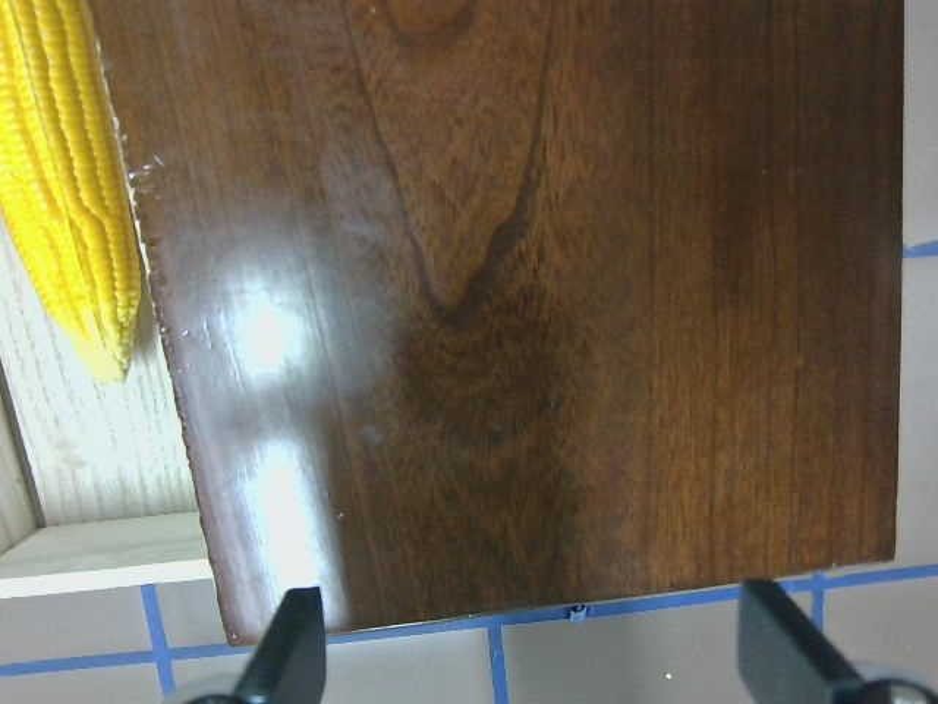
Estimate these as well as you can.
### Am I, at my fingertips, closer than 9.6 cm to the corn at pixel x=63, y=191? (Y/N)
N

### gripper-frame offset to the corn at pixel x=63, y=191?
left by 17.3 cm, then up by 10.9 cm, then forward by 11.7 cm

